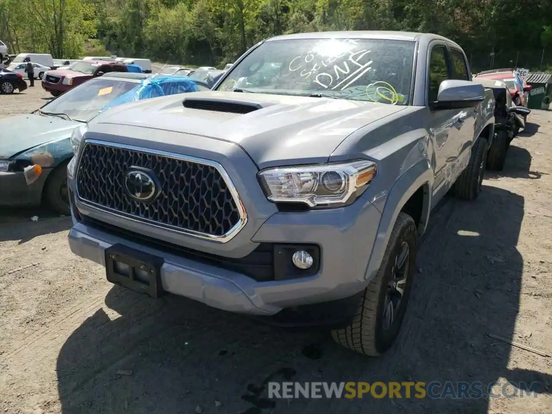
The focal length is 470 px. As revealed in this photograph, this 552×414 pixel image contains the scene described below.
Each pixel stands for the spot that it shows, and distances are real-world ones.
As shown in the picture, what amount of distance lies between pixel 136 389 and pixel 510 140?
25.4 feet

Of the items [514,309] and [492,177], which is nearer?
[514,309]

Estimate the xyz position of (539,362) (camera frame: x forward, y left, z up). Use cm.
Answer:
(292, -163, -96)

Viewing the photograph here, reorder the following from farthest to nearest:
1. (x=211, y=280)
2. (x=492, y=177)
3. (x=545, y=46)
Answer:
(x=545, y=46) > (x=492, y=177) > (x=211, y=280)

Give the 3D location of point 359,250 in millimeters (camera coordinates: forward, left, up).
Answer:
(2227, -394, -206)

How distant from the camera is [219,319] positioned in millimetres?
3279

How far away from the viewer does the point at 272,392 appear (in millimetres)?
2607

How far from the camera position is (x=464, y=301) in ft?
11.9

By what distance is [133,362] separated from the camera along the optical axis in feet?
9.25

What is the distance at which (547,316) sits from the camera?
3.44 metres

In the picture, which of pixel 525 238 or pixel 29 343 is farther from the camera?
pixel 525 238

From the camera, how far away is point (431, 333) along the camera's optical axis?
319cm

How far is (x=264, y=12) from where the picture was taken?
61469 mm

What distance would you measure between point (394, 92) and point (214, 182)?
1.69m

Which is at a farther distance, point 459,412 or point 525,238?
point 525,238

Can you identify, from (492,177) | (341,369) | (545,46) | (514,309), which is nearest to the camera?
(341,369)

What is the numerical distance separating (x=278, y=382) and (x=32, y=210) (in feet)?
13.1

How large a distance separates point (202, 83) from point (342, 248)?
17.9ft

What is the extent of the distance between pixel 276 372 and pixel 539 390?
150 centimetres

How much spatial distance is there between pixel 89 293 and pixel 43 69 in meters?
30.3

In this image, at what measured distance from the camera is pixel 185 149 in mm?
2275

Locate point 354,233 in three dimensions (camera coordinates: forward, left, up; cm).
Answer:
(219, -36, -12)

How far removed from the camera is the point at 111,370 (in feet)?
9.00
